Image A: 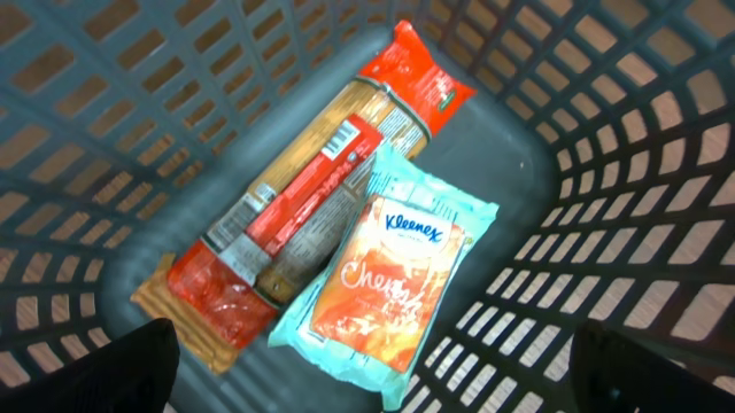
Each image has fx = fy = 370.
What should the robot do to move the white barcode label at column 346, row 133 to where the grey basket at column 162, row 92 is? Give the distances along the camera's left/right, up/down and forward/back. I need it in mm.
left by 103, then up by 10, then back by 73
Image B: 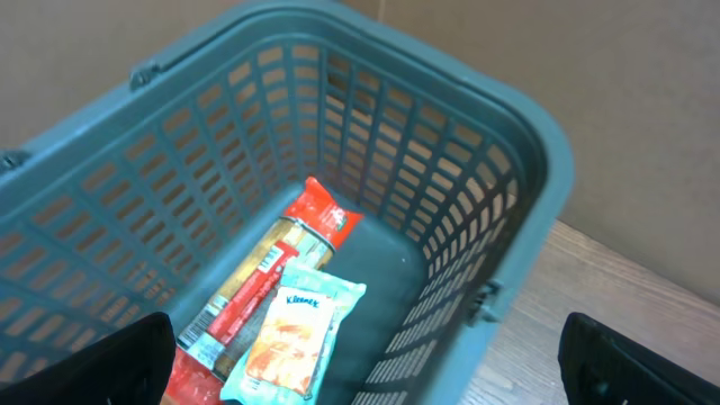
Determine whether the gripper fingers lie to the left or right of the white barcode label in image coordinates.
right
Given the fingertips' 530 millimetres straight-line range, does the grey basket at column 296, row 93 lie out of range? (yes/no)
no
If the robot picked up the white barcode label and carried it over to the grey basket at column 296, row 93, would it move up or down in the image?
up
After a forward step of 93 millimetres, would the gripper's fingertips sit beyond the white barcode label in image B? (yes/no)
no
